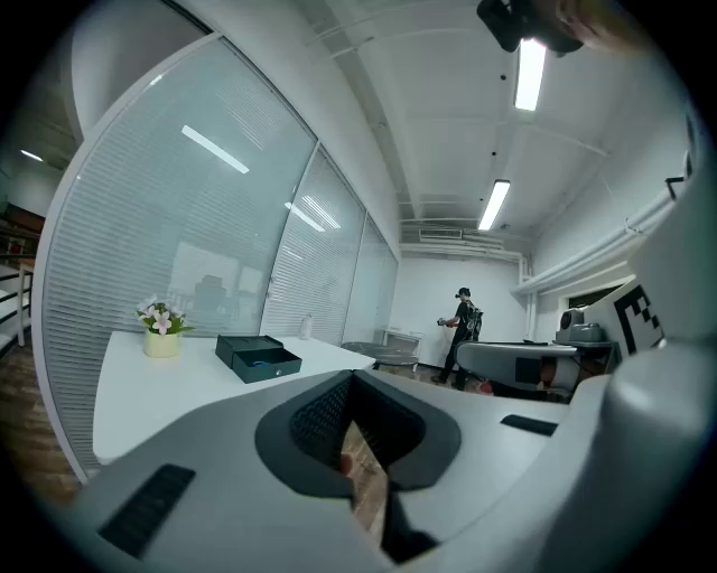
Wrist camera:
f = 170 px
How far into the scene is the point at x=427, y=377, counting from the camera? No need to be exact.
It's roughly 3.1 m from the lens.

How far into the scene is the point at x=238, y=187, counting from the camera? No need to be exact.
It's roughly 0.7 m from the lens.

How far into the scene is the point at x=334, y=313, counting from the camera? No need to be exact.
It's roughly 1.8 m from the lens.

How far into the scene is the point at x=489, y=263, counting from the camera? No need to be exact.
It's roughly 3.5 m from the lens.

